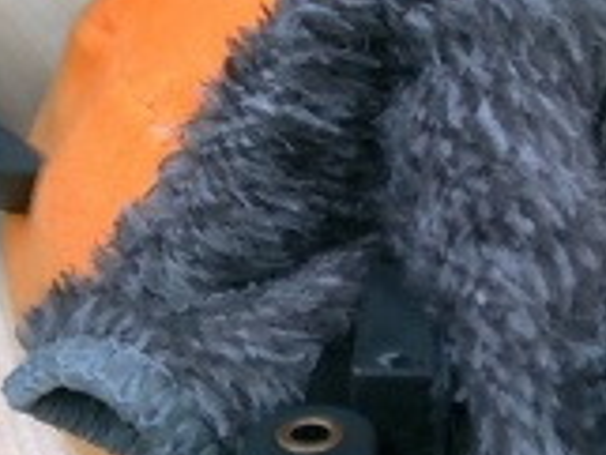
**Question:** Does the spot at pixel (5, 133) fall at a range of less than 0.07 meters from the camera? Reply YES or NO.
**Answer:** NO

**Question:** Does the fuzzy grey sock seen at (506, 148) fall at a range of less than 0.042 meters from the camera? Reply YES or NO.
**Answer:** NO

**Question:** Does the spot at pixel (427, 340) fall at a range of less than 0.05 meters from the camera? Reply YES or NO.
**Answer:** NO

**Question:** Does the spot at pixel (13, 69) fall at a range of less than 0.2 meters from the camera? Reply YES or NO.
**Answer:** NO

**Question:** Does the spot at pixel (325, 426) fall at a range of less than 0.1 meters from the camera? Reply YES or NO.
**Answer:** YES

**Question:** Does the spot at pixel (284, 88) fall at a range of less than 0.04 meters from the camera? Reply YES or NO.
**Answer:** NO

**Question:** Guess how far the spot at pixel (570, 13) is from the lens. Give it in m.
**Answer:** 0.082 meters

